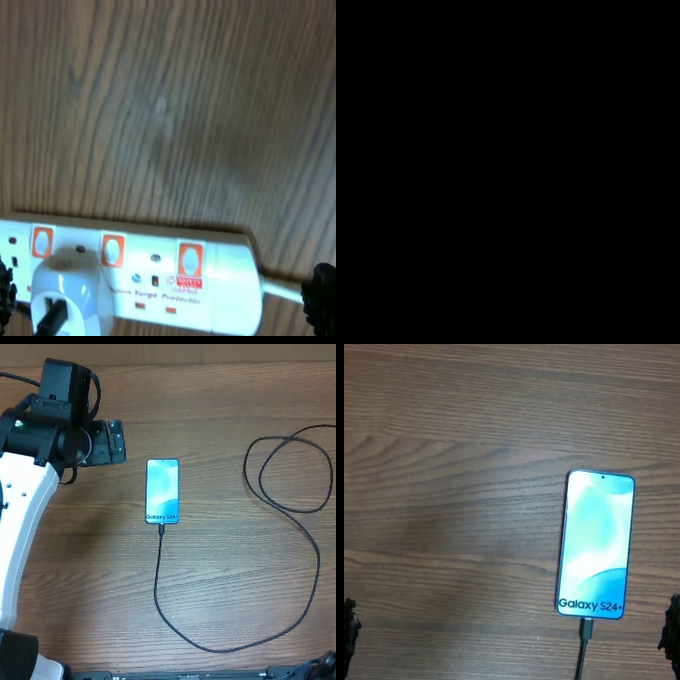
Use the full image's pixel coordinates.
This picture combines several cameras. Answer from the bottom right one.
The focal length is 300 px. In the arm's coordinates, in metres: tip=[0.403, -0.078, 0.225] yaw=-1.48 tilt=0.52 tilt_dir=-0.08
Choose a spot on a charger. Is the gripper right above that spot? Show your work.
Charger: at (583, 635)
Where the gripper would land: (478, 555)
Error right in the image ≈ 0.113 m
Error up in the image ≈ -0.087 m
Image right, in the arm's axes = (cos(yaw), sin(yaw)) = (cos(-1.48), sin(-1.48)) = (0.091, -0.996)
Image up, in the arm's axes = (-sin(yaw), cos(yaw)) = (0.996, 0.091)
Move = error right * image right + error up * image up = 0.113 * (0.091, -0.996) + (-0.087) * (0.996, 0.091) = (-0.076, -0.120) m
Goal = tip + move = (0.403, -0.078) + (-0.076, -0.120) = (0.327, -0.198) m
Length of the move = sqrt((-0.076)^2 + (-0.120)^2) = 0.142 m
Lined up (within 0.02 m)? 0.142 >= 0.02, so no
